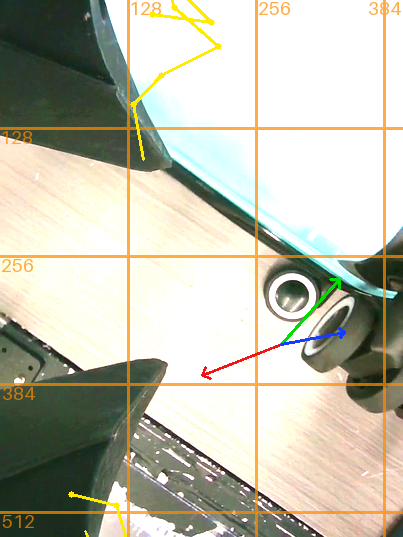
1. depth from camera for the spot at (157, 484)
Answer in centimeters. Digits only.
41.1
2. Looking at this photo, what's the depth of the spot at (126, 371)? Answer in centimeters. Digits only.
13.0
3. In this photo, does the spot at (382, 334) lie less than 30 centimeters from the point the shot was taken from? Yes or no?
Yes.
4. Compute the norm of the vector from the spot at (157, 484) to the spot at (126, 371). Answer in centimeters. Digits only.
36.4
